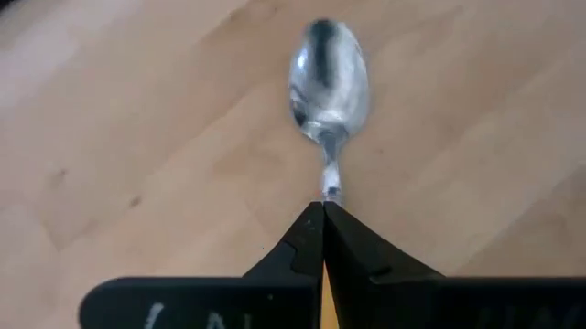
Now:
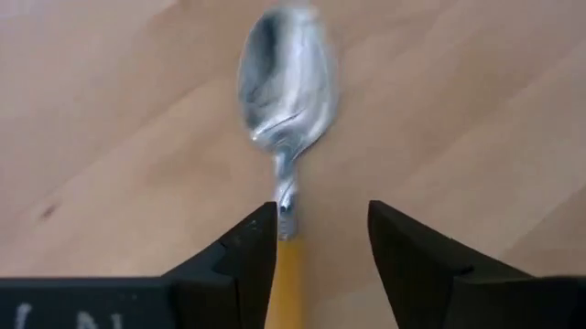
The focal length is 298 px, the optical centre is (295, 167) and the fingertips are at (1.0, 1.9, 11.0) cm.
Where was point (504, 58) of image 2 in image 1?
[511, 55]
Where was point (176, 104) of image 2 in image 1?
[235, 106]
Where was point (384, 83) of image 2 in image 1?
[409, 80]
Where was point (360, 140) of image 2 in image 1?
[393, 130]
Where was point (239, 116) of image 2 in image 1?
[289, 112]
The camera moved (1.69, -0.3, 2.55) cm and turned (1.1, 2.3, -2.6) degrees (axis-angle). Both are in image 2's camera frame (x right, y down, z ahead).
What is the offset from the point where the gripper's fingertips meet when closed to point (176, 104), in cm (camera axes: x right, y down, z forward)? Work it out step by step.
In image 1: (235, 106)
Lens distortion: small
Without the rotation = (235, 106) rotated by (-1.1, -2.3, 2.6) degrees = (225, 108)
Parallax in x = 225 − 176 = 49 px
Pixels from centre = 225 − 295 = -70 px
Depth = (focal length × move right − pixels from centre × move ahead) / parallax = (298 × 1.69 − (-70) × 2.55) / 49 = (503.62 − (-178.5)) / 49 = 682.12 / 49 = 13.9 cm
Right of the camera = (x − centre x) × depth / focal length = (176 − 295) × 13.9 / 298 = -5.6 cm
Down from the camera = (y − centre y) × depth / focal length = (104 − 167) × 13.9 / 298 = -2.9 cm
From the fingertips = (right, down, depth) − fingertips = (-5.6, -2.9, 13.9) − (1.0, 1.9, 11.0) = (-6.6, -4.8, 2.9) cm
Between the fingers? no
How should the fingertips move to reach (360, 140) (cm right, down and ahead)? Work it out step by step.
In image 1: (393, 130)
Lens distortion: small
Without the rotation = (393, 130) rotated by (-1.1, -2.3, 2.6) degrees = (381, 140)
Parallax in x = 381 − 360 = 21 px
Pixels from centre = 381 − 295 = 86 px
Depth = (focal length × move right − pixels from centre × move ahead) / parallax = (298 × 1.69 − 86 × 2.55) / 21 = (503.62 − 219.3) / 21 = 284.32 / 21 = 13.5 cm
Right of the camera = (x − centre x) × depth / focal length = (360 − 295) × 13.5 / 298 = 2.9 cm
Down from the camera = (y − centre y) × depth / focal length = (140 − 167) × 13.5 / 298 = -1.2 cm
From the fingertips = (right, down, depth) − fingertips = (2.9, -1.2, 13.5) − (1.0, 1.9, 11.0) = (1.9, -3.1, 2.5) cm
Between the fingers? no
